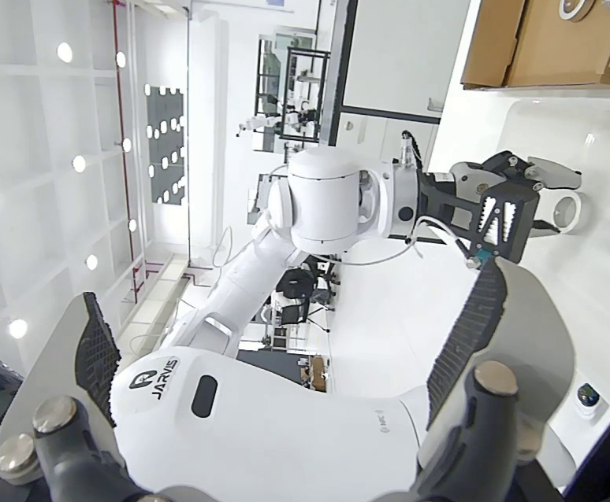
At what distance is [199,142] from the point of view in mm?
6412

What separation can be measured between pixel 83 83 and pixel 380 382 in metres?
5.45

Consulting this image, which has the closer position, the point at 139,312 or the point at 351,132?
the point at 351,132

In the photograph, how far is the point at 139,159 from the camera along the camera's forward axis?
20.873ft

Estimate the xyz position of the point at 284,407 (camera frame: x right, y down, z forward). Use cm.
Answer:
(-3.2, 19.8, 46.2)

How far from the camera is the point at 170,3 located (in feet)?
18.99

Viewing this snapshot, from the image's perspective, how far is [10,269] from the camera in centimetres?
416.5

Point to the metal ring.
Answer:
(567, 212)

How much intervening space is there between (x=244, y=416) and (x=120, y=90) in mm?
6917

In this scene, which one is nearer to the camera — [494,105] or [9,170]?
[494,105]

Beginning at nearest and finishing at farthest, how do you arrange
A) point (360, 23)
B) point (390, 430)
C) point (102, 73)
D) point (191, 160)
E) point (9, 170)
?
point (390, 430) → point (360, 23) → point (9, 170) → point (102, 73) → point (191, 160)

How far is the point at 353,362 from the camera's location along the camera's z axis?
13.903ft

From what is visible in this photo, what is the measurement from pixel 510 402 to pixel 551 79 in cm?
58.1

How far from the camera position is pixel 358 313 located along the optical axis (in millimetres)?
4298

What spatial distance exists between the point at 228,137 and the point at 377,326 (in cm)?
425.7

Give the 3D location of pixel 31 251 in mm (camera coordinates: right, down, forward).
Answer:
(-3374, 11, 4466)

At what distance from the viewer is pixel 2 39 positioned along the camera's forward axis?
3.89 metres

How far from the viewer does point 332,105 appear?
1083mm
